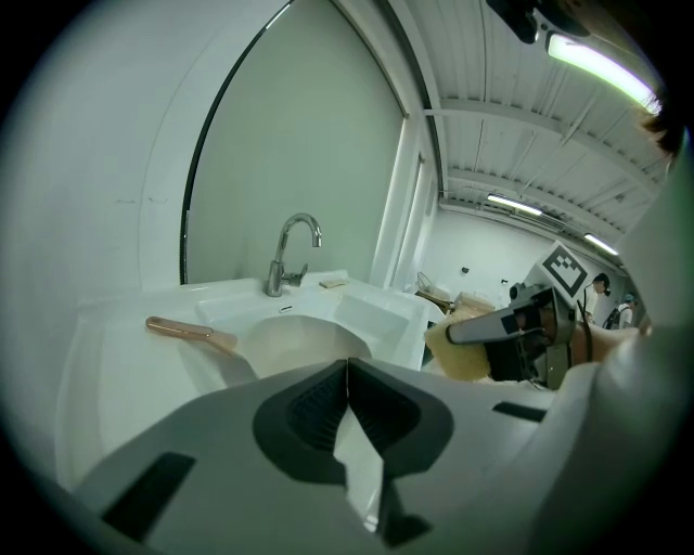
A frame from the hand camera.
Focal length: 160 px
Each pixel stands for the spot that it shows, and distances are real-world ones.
* **point-to-point distance pixel (x=407, y=210)–pixel (x=352, y=230):** 34.4 inches.
* **camera depth of pixel (x=352, y=230):** 46.6 inches.
* **pixel (x=446, y=192) to pixel (x=482, y=274) dist:** 99.8 inches.
* **pixel (x=446, y=192) camera depth:** 154.2 inches.
* **camera range to pixel (x=332, y=283):** 30.3 inches.
* **pixel (x=407, y=210) distance to camera:** 65.7 inches.
